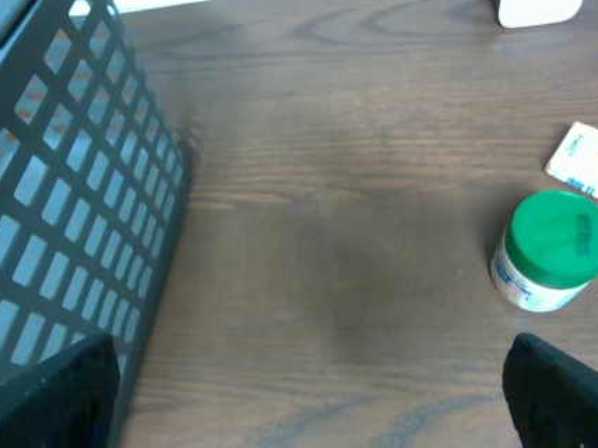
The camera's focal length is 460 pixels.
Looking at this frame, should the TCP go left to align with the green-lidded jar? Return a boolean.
False
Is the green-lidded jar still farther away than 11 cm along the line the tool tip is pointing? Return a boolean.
True
